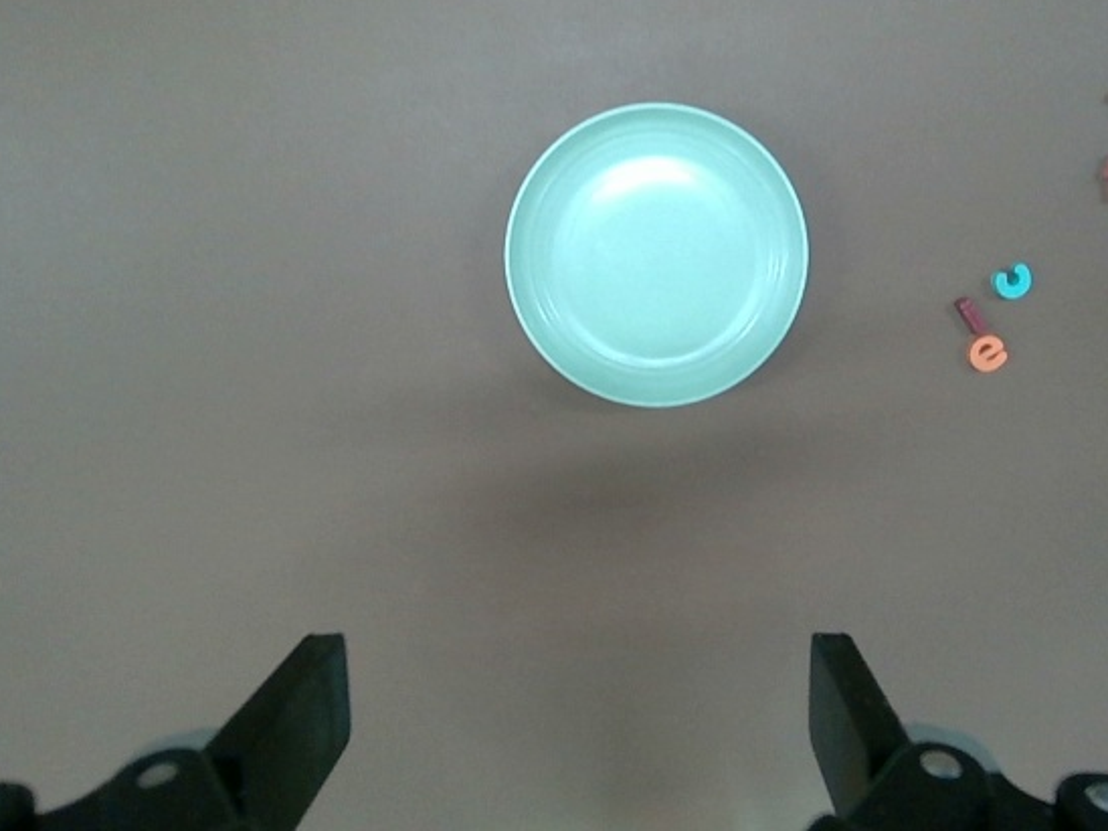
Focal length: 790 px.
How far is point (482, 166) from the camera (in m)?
0.519
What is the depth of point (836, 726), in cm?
13.1
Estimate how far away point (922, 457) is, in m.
0.566
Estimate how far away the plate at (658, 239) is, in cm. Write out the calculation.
Real size ≈ 19.5 cm
Opposite edges: (657, 104), (657, 405)
Size in pixels = 405 − 104 = 301 px
Depth = focal length × real size / size in pixels = 790 × 19.5 / 301 = 51.2 cm
